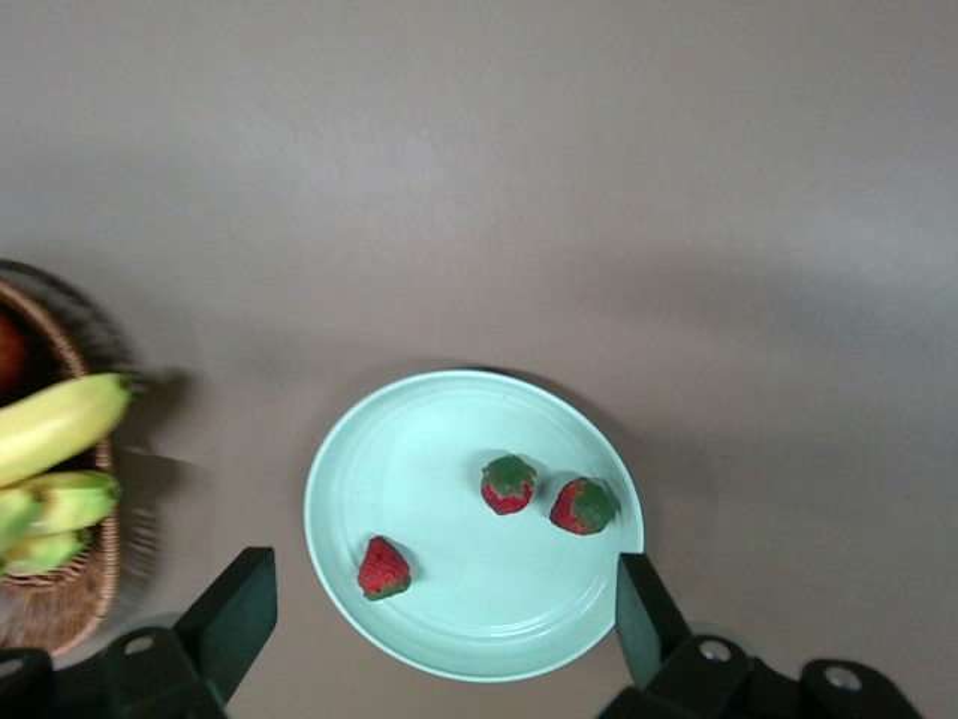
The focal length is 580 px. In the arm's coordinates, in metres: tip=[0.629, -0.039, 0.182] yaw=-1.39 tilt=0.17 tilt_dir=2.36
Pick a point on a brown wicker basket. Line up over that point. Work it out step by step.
Brown wicker basket: at (51, 610)
Where the gripper would land: (508, 417)
Error right in the image: about -0.326 m
Error up in the image: about -0.147 m
Image right, in the arm's axes = (cos(yaw), sin(yaw)) = (cos(-1.39), sin(-1.39)) = (0.180, -0.984)
Image up, in the arm's axes = (-sin(yaw), cos(yaw)) = (0.984, 0.180)
Move = error right * image right + error up * image up = -0.326 * (0.180, -0.984) + (-0.147) * (0.984, 0.180) = (-0.203, 0.294) m
New position = tip + move = (0.629, -0.039) + (-0.203, 0.294) = (0.426, 0.255) m
Length of the move = sqrt((-0.203)^2 + 0.294^2) = 0.357 m
Lined up to begin with (within 0.02 m)? 0.357 >= 0.02, so no
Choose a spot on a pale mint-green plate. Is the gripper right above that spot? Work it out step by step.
Pale mint-green plate: at (511, 598)
Where the gripper would land: (508, 417)
Error right in the image: about 0.000 m
Error up in the image: about -0.118 m
Image right, in the arm's axes = (cos(yaw), sin(yaw)) = (cos(-1.39), sin(-1.39)) = (0.180, -0.984)
Image up, in the arm's axes = (-sin(yaw), cos(yaw)) = (0.984, 0.180)
Move = error right * image right + error up * image up = 0.000 * (0.180, -0.984) + (-0.118) * (0.984, 0.180) = (-0.116, -0.021) m
New position = tip + move = (0.629, -0.039) + (-0.116, -0.021) = (0.513, -0.060) m
Length of the move = sqrt((-0.116)^2 + (-0.021)^2) = 0.118 m
Lined up (within 0.02 m)? 0.118 >= 0.02, so no
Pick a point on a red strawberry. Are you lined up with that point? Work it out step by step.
Red strawberry: at (383, 577)
Where the gripper would land: (508, 417)
Error right in the image: about -0.075 m
Error up in the image: about -0.096 m
Image right, in the arm's axes = (cos(yaw), sin(yaw)) = (cos(-1.39), sin(-1.39)) = (0.180, -0.984)
Image up, in the arm's axes = (-sin(yaw), cos(yaw)) = (0.984, 0.180)
Move = error right * image right + error up * image up = -0.075 * (0.180, -0.984) + (-0.096) * (0.984, 0.180) = (-0.108, 0.057) m
New position = tip + move = (0.629, -0.039) + (-0.108, 0.057) = (0.521, 0.018) m
Length of the move = sqrt((-0.108)^2 + 0.057^2) = 0.122 m
Lined up (within 0.02 m)? 0.122 >= 0.02, so no
